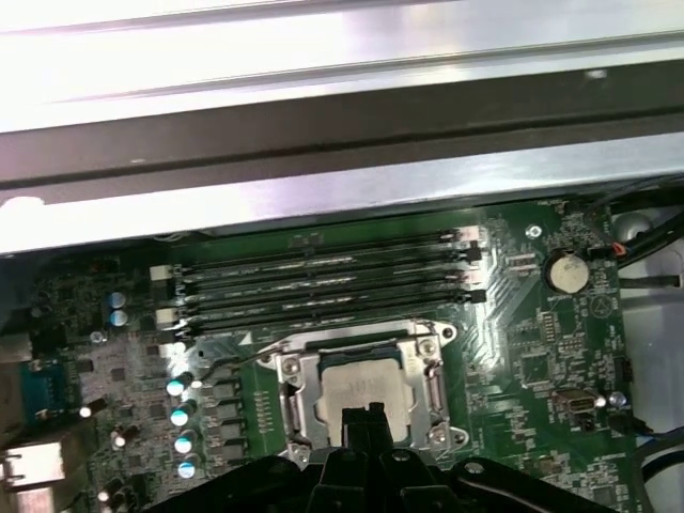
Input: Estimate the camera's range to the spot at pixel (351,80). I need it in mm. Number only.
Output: 239
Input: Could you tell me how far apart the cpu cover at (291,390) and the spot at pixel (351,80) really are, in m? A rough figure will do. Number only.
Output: 0.17
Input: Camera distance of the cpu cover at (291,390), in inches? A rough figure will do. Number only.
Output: 8
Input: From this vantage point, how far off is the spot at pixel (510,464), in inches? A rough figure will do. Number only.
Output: 9
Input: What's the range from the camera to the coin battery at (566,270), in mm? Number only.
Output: 217
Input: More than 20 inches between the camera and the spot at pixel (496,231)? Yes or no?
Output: no
